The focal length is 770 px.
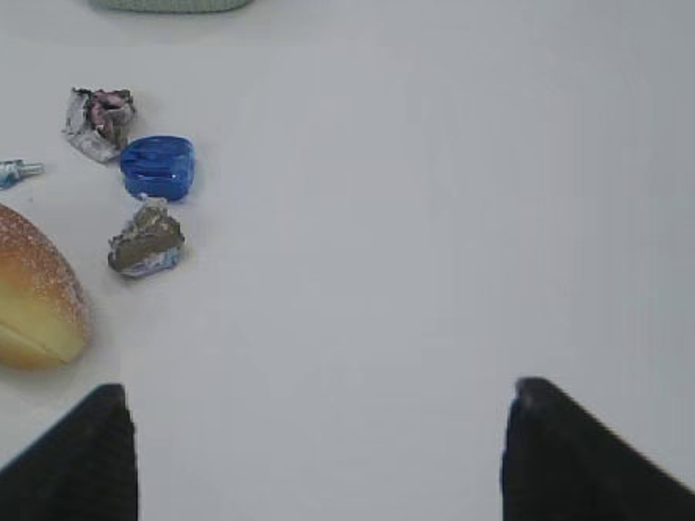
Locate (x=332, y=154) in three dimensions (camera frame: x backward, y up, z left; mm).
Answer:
(-452, 63, 9)

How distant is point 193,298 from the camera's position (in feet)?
1.280

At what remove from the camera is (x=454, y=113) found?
1.567ft

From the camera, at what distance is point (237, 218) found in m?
0.421

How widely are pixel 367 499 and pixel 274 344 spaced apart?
0.086 metres

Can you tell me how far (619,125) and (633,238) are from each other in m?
0.088

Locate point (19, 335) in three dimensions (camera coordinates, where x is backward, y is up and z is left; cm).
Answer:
(-32.5, -3.2, 14.0)

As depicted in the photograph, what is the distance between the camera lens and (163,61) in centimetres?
49.3

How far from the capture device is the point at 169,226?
15.21 inches

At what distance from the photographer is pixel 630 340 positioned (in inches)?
15.34

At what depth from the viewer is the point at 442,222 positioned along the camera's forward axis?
16.80 inches

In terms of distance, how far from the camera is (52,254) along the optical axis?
0.343 meters

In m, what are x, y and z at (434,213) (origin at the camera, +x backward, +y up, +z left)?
(-0.430, 0.026, -0.049)

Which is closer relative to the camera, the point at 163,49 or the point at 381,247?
the point at 381,247

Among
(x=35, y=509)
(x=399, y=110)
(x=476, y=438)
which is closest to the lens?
(x=35, y=509)

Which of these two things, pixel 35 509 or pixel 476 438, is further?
pixel 476 438

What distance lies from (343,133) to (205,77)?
0.327ft

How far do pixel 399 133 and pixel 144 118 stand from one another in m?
0.155

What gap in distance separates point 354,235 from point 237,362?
9.8cm

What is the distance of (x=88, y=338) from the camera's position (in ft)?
1.226

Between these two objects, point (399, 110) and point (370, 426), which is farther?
point (399, 110)

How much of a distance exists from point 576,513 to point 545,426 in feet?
0.039

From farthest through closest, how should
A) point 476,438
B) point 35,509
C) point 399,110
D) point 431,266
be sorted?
1. point 399,110
2. point 431,266
3. point 476,438
4. point 35,509
